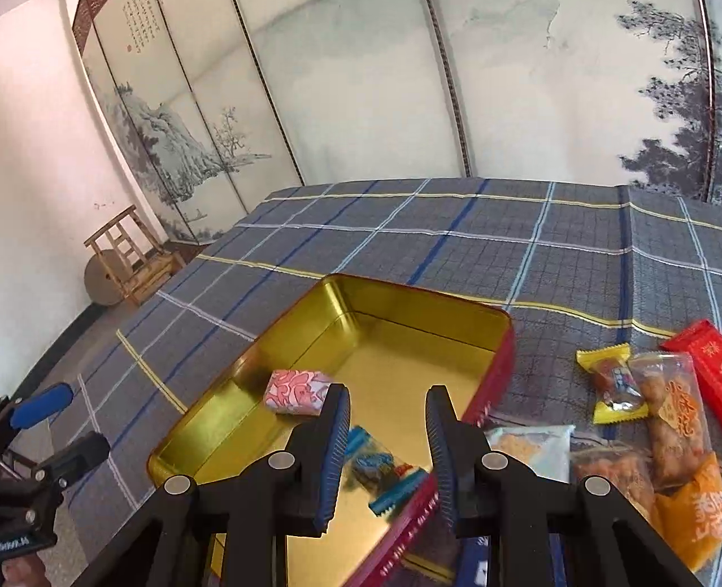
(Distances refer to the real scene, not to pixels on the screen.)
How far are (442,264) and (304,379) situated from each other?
19.4 centimetres

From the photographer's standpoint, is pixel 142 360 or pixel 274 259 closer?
pixel 142 360

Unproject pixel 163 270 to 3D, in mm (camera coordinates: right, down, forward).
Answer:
(-1153, -138, 1790)

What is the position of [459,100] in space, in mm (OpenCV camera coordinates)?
(183, -377, 580)

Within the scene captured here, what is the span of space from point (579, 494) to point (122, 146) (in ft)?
7.190

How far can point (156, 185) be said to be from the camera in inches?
61.49

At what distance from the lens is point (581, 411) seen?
0.612 feet

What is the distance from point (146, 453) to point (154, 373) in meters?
0.122

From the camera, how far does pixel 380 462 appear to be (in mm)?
188

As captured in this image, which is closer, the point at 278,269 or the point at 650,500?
the point at 650,500

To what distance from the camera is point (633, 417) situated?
0.160m

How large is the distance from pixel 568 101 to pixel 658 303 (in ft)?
1.403

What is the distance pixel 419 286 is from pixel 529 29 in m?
0.496

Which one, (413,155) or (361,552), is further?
(413,155)

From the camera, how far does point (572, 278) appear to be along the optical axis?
0.931 ft

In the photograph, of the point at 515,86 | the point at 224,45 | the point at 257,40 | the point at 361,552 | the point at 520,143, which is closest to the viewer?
the point at 361,552

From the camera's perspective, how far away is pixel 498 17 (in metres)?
0.422

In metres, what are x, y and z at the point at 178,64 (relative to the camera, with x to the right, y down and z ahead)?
(-0.704, -0.866, 0.968)

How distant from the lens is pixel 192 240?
1.739m

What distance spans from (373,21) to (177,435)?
0.746 m

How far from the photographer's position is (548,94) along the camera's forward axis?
471 mm

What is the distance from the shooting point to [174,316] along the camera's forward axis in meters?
0.467

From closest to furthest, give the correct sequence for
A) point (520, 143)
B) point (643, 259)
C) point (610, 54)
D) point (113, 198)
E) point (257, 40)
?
point (643, 259)
point (610, 54)
point (520, 143)
point (257, 40)
point (113, 198)
